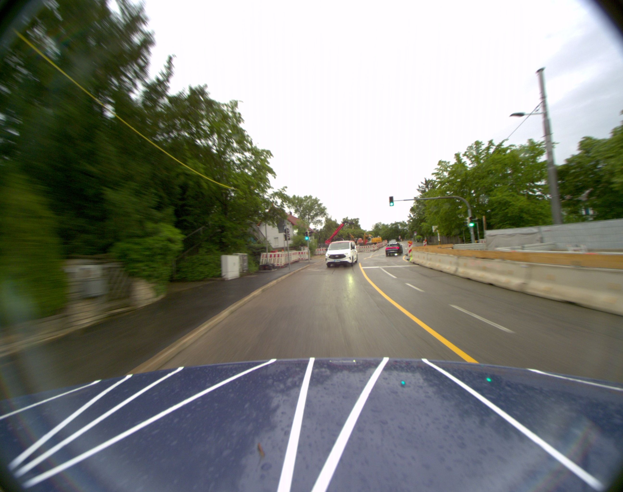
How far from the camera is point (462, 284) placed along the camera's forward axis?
917 centimetres

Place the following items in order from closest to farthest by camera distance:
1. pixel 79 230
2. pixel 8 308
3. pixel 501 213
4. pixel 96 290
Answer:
pixel 8 308 < pixel 96 290 < pixel 79 230 < pixel 501 213

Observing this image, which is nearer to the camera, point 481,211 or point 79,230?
point 79,230

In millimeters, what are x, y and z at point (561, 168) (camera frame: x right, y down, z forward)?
(13810, -4445, 12169)

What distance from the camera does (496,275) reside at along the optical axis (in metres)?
7.21

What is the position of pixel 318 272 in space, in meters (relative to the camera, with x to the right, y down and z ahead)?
(0.34, 1.49, 13.67)

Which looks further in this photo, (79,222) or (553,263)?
(79,222)

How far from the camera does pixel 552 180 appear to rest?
40.0ft

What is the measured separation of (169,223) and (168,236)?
5.54ft

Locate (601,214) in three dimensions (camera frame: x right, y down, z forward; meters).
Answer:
(15.49, -1.80, 11.75)

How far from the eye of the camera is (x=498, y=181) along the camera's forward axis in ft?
66.5

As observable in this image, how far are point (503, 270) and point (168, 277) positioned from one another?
10.9 metres

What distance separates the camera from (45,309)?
378cm

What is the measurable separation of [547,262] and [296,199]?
60.4m

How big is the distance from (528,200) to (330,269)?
1795cm

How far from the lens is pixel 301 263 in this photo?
857 inches

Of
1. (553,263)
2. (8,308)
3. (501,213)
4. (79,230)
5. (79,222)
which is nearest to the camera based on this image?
(8,308)

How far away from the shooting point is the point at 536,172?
18187 mm

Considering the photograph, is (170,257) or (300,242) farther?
(300,242)

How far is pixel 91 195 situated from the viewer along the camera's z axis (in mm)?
6181

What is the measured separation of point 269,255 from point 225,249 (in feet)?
10.7

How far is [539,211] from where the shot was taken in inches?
689

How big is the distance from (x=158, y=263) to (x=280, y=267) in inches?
416
